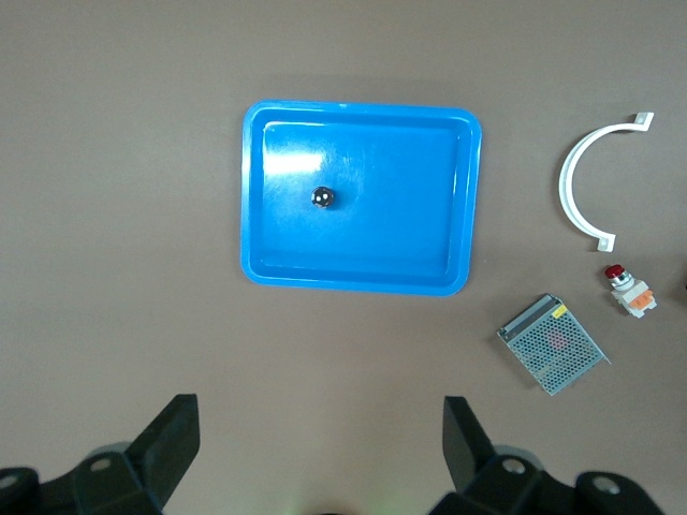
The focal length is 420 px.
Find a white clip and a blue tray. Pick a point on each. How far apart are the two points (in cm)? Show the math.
White clip: pixel (607, 240), depth: about 59.5 cm
Blue tray: pixel (397, 166), depth: about 61.0 cm
Offset in the image plane: about 32.0 cm
Depth offset = 61.0 - 59.5 = 1.5 cm
Straight-line distance = sqrt(offset in the image plane^2 + depth offset^2) = sqrt(32.0^2 + 1.5^2) = 32.0 cm
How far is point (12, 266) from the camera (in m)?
0.657
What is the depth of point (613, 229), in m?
0.615
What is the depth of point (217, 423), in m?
0.689
